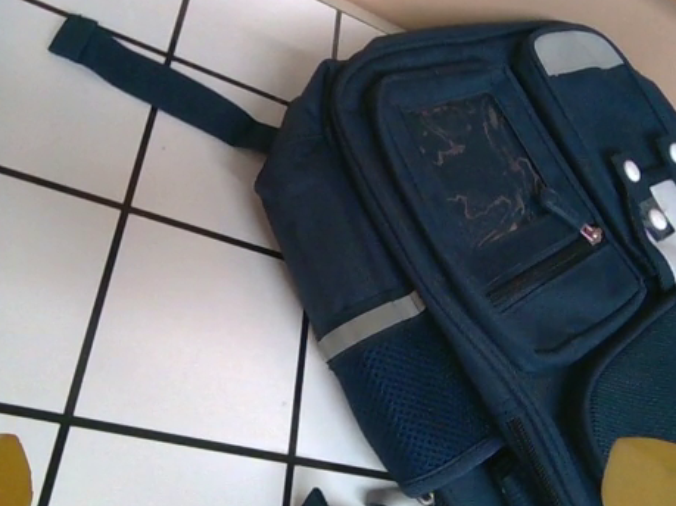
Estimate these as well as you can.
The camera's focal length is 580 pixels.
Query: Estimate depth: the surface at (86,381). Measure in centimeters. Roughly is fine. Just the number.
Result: 24
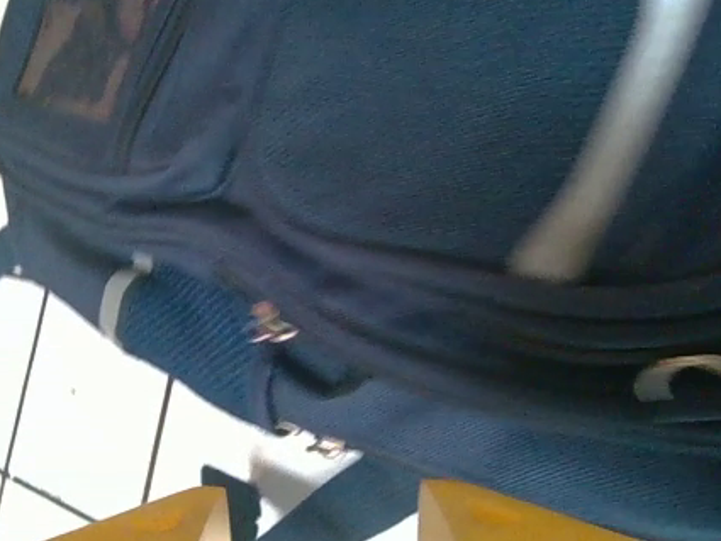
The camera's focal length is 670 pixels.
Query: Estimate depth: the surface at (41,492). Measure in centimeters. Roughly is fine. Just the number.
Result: 31
